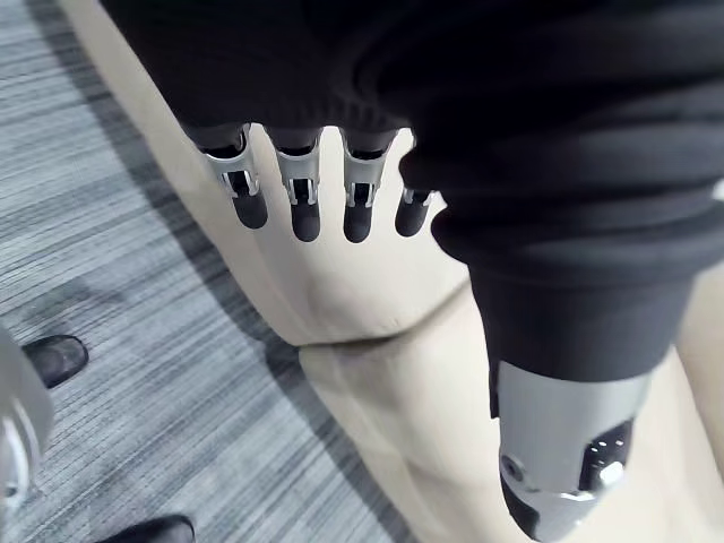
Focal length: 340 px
* **the surface at (578, 251) range from camera:** 5 cm
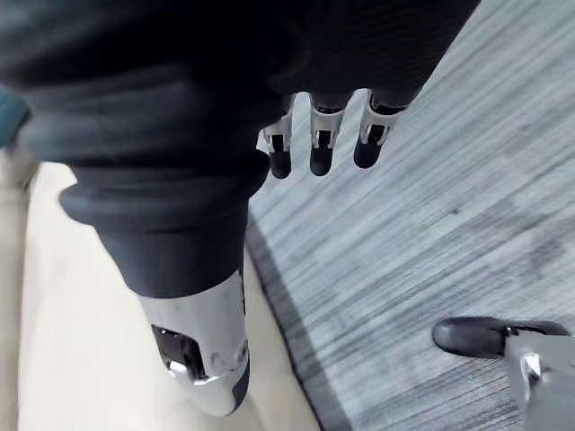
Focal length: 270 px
* **the surface at (236, 220) range from camera:** 6 cm
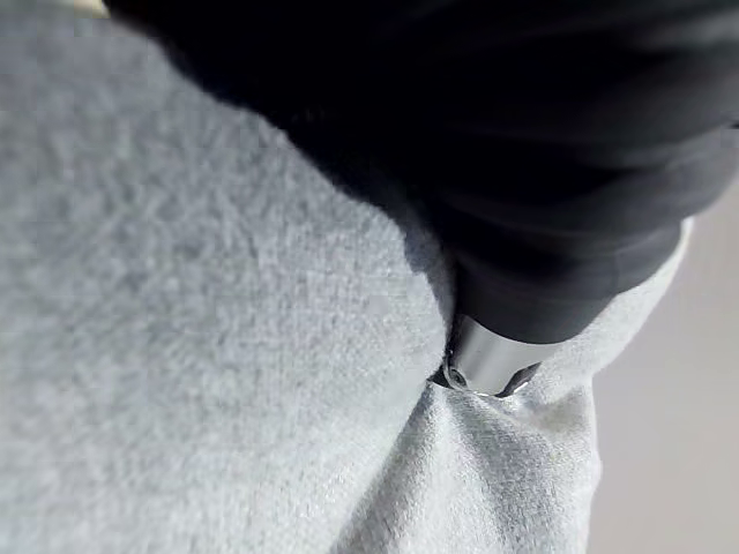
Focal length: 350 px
* **the surface at (76, 134) range from camera:** 4 cm
